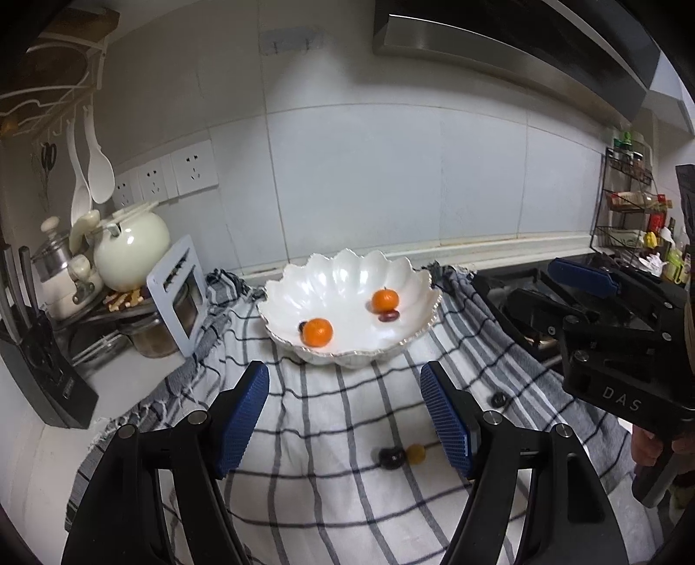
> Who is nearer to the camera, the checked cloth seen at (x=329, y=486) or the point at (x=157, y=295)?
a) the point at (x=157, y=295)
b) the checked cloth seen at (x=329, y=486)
b) the checked cloth seen at (x=329, y=486)
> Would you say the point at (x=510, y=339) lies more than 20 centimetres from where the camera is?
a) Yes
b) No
a) Yes
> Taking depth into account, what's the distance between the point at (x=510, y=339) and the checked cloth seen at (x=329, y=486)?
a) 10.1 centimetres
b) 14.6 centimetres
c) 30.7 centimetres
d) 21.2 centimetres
c) 30.7 centimetres
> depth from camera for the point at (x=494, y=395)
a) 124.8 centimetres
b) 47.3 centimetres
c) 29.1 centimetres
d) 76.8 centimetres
c) 29.1 centimetres
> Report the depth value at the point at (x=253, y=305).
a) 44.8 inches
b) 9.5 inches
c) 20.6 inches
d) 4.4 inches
c) 20.6 inches
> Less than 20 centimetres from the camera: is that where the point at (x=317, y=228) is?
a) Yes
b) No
b) No
